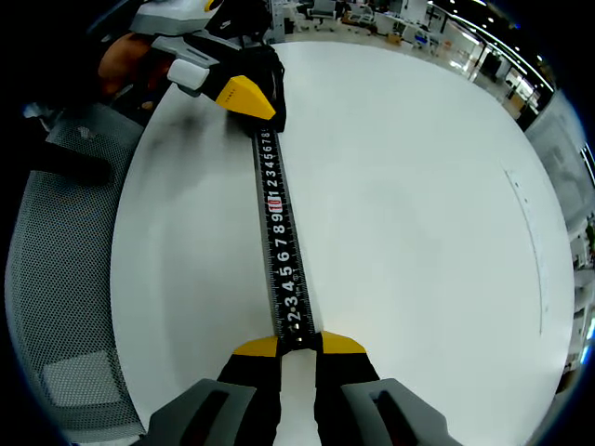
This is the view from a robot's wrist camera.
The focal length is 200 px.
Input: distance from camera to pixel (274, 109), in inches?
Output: 6.1 inches
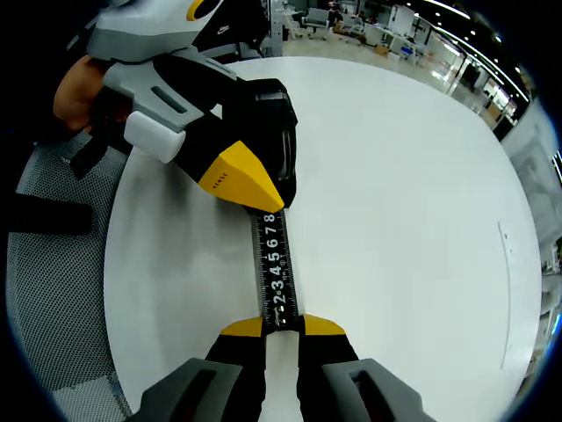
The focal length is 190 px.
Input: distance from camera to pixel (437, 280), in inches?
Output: 5.3 inches
